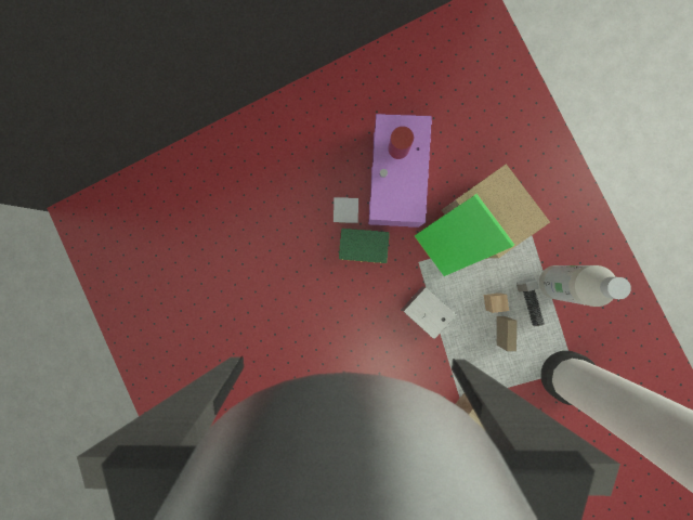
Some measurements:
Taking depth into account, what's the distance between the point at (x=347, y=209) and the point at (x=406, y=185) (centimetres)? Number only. 12
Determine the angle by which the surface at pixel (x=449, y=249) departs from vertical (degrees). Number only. 36
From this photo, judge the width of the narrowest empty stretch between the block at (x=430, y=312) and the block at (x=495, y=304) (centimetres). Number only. 6
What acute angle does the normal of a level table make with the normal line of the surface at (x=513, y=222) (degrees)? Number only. 0
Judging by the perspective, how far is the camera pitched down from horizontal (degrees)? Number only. 87
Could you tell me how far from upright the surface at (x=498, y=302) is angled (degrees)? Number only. 90
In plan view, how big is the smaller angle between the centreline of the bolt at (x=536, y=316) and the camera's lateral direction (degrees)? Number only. 75
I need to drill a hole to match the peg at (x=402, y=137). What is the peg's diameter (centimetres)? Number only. 4
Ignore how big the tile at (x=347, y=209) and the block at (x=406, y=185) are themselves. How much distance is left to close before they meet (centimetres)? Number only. 2
